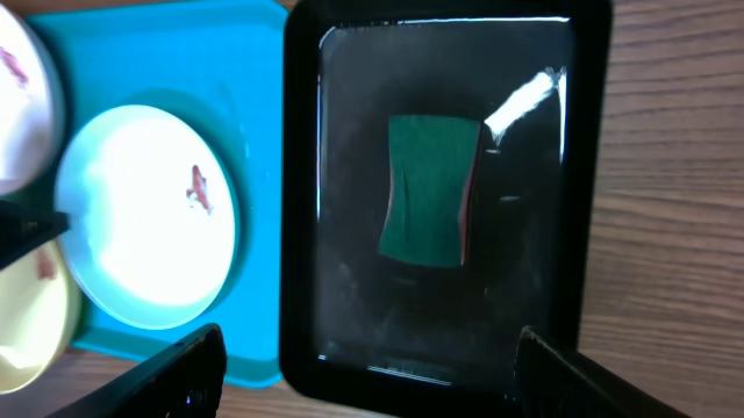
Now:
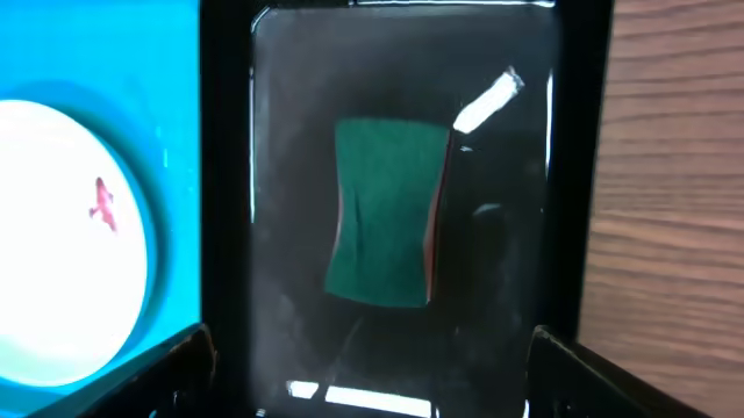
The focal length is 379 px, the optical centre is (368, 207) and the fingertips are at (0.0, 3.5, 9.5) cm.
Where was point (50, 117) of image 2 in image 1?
[159, 118]
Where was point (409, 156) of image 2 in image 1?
[448, 145]
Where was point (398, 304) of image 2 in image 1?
[438, 265]
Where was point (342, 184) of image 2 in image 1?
[393, 168]
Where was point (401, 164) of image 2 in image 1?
[441, 151]
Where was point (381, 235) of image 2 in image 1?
[425, 209]
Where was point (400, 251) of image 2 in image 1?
[440, 222]
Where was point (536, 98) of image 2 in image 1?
[555, 97]
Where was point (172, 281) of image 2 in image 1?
[252, 250]
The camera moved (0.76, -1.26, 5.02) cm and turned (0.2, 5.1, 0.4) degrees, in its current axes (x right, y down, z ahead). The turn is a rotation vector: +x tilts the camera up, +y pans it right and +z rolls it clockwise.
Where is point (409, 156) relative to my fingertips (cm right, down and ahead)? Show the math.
In image 1: (448, 145)
Lens distortion: small
With the camera's turn undone = (448, 145) rotated by (-0.2, -5.1, -0.4) degrees = (413, 147)
Disparity in y = 147 - 156 = -9 px, too small to triangulate
Depth by eye: about 18.3 cm
Right of the camera = (x - centre x) * depth / focal length = (409 - 368) * 18.3 / 379 = 2.0 cm
Down from the camera = (y - centre y) * depth / focal length = (156 - 207) * 18.3 / 379 = -2.5 cm
From the fingertips = (right, down, depth) - fingertips = (2.0, -2.5, 18.3) - (0.0, 3.5, 9.5) = (2.0, -6.0, 8.8) cm
Would the fingertips close on that exact spot? no
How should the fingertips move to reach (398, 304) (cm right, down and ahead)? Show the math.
In image 1: (438, 265)
Lens distortion: small
With the camera's turn undone = (438, 265) rotated by (-0.2, -5.1, -0.4) degrees = (404, 265)
Disparity in y = 265 - 304 = -39 px
Pixels from centre = 265 - 207 = 58 px
Depth = (focal length * move down - pixels from centre * move ahead) / disparity = (379 * (-1.26) - 58 * 5.02) / (-39) = (-477.54 - 291.16) / (-39) = -768.7 / (-39) = 19.7 cm
Right of the camera = (x - centre x) * depth / focal length = (398 - 368) * 19.7 / 379 = 1.6 cm
Down from the camera = (y - centre y) * depth / focal length = (304 - 207) * 19.7 / 379 = 5.0 cm
From the fingertips = (right, down, depth) - fingertips = (1.6, 5.0, 19.7) - (0.0, 3.5, 9.5) = (1.6, 1.5, 10.2) cm
Would the fingertips close on that exact spot? no
